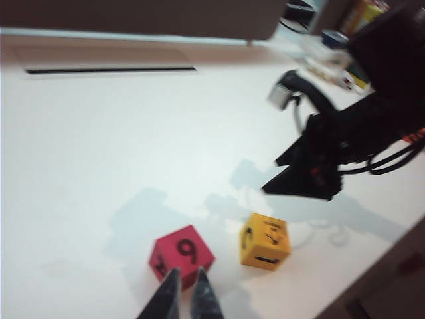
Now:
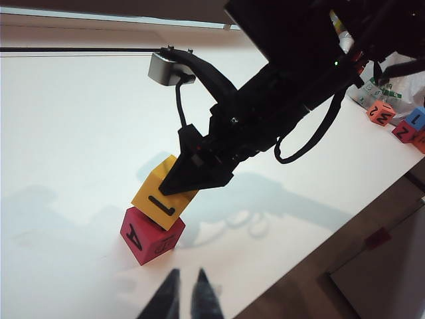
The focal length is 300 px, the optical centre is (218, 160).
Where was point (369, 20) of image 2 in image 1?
moved
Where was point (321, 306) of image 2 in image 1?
out of view
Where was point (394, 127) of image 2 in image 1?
out of view
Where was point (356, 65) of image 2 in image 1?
moved
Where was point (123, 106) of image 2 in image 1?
[146, 126]
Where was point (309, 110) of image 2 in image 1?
moved
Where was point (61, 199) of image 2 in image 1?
[84, 225]
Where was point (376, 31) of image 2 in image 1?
moved
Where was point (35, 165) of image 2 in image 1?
[59, 188]
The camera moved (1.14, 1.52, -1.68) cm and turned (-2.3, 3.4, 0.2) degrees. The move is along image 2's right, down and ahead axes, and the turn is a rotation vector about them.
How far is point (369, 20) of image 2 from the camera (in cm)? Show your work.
In image 1: it moved, so can't triangulate
Depth by eye ≈ 21.5 cm
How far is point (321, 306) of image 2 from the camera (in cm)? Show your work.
In image 1: out of view, so can't triangulate
Depth by eye ≈ 123.5 cm
